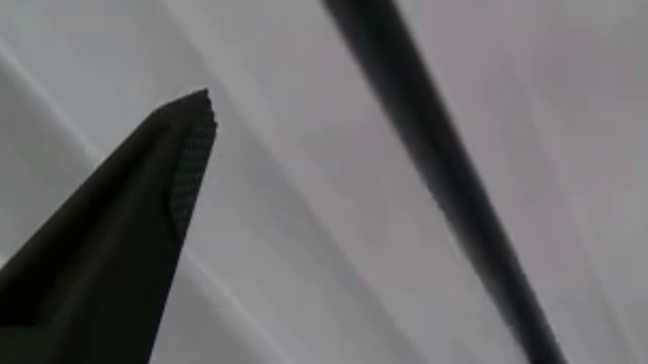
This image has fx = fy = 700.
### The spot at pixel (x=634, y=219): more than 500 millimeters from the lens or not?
Yes.

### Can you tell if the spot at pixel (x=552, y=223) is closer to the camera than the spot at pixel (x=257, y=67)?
No.

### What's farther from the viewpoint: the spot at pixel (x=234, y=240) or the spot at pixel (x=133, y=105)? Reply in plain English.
In this photo, of the spot at pixel (x=234, y=240) and the spot at pixel (x=133, y=105), the more distant one is the spot at pixel (x=234, y=240).

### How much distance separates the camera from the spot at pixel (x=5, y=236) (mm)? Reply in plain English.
The spot at pixel (x=5, y=236) sits 792 millimeters from the camera.

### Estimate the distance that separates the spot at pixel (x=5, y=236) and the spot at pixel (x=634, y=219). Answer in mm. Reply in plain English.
Measured point to point, the spot at pixel (x=5, y=236) and the spot at pixel (x=634, y=219) are 684 millimeters apart.

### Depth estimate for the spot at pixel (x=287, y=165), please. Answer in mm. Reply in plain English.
From the lens, the spot at pixel (x=287, y=165) is about 761 millimeters away.

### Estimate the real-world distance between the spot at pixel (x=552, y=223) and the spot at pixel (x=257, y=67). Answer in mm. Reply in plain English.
The Euclidean distance from the spot at pixel (x=552, y=223) to the spot at pixel (x=257, y=67) measures 384 millimeters.

